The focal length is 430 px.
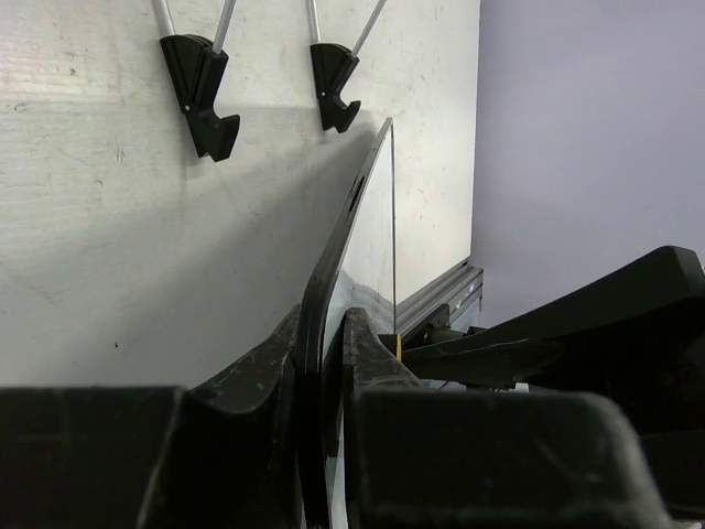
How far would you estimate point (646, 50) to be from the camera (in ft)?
2.092

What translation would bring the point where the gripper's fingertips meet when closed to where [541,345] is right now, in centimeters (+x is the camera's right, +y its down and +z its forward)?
(8.0, 1.2, 1.3)

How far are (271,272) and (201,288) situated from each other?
2.83 inches

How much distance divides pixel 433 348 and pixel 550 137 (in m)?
0.686

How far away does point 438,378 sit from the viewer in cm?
19.9

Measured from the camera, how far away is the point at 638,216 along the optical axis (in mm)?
698

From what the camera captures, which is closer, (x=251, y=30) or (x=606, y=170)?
(x=251, y=30)

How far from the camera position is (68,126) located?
217mm

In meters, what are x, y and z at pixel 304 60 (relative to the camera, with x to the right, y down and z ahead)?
(-0.033, -0.173, 0.358)

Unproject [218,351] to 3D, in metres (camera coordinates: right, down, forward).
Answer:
(-0.093, 0.061, 0.322)

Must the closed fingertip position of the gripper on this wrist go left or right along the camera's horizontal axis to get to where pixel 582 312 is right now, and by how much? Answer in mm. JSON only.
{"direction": "right", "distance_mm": 93}

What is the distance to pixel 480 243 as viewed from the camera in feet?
2.799

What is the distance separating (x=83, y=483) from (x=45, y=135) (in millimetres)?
233

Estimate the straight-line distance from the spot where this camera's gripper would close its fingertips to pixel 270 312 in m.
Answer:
0.223

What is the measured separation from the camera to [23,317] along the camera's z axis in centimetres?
21.1

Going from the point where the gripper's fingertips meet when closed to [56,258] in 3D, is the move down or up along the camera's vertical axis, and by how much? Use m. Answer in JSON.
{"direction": "up", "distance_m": 0.022}

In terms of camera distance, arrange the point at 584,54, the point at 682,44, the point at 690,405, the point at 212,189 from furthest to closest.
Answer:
1. the point at 584,54
2. the point at 682,44
3. the point at 212,189
4. the point at 690,405

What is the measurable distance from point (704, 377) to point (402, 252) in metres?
0.435

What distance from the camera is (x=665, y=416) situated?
0.469 ft

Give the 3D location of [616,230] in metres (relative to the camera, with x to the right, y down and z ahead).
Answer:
(0.457, -0.063, 0.720)

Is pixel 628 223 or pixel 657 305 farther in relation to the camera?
pixel 628 223

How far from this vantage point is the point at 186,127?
273mm

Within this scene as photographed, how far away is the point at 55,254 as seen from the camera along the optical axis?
0.721 feet

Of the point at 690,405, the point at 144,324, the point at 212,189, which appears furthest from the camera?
the point at 212,189

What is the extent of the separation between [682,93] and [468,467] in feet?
2.681

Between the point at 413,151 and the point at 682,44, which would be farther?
the point at 682,44

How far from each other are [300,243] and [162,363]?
0.512ft
